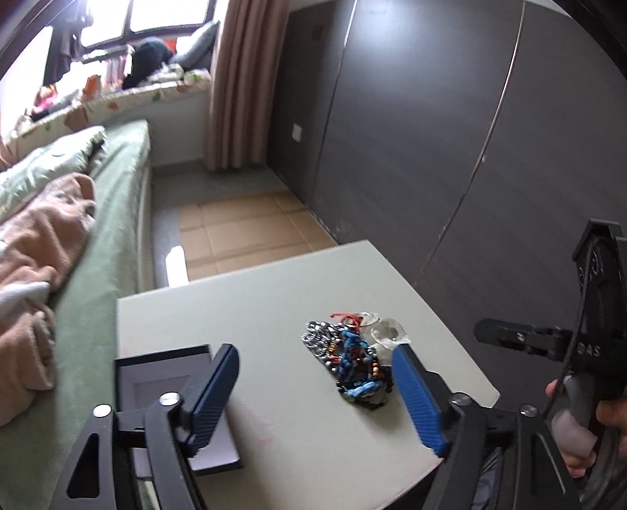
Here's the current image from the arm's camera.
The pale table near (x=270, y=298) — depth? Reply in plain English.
351 millimetres or so.
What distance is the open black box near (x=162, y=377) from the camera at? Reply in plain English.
That's 215 millimetres.
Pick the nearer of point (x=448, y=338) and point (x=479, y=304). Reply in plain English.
Point (x=448, y=338) is closer to the camera.
